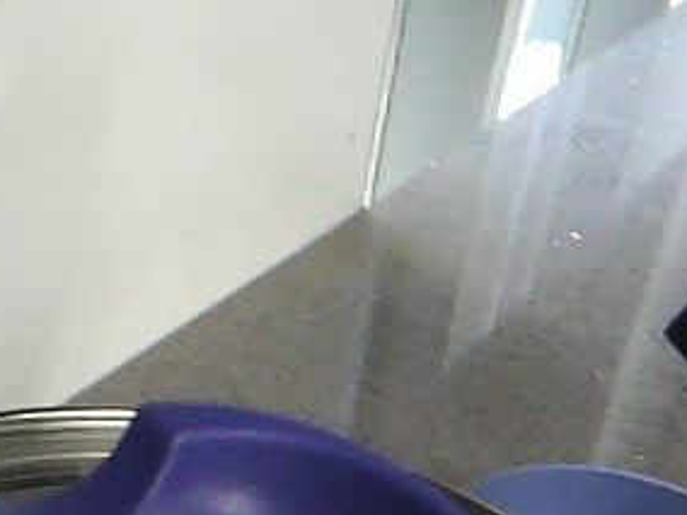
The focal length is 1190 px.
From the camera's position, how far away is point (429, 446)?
599 millimetres

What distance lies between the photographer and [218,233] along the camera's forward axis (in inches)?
26.71

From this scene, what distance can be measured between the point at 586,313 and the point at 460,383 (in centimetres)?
12.5

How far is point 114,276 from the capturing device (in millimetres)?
597

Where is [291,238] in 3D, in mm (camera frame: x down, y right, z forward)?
(-12, -33, 766)

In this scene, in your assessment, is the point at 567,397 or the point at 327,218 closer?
the point at 567,397

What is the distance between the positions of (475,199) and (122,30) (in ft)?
1.260

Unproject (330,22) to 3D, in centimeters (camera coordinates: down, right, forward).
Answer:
(-13.7, -0.9, 71.0)

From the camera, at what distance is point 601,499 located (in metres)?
0.495

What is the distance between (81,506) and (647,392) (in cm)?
59.0

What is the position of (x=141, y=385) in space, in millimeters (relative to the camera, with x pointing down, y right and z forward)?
(66, -104, 605)

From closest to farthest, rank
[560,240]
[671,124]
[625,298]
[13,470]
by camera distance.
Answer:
[13,470], [625,298], [560,240], [671,124]

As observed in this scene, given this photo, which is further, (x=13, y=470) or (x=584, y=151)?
(x=584, y=151)

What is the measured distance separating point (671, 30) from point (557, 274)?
597 mm

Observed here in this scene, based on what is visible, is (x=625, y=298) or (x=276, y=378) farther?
(x=625, y=298)

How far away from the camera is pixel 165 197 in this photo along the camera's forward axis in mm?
615

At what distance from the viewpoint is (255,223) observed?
28.16 inches

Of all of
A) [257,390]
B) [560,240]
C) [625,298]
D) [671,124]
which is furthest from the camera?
[671,124]

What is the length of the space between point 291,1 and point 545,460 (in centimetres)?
28.0

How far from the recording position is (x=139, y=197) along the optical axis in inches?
23.32

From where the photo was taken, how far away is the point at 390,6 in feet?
2.545

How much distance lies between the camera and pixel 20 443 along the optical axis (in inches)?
7.40

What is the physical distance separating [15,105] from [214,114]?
15.9cm
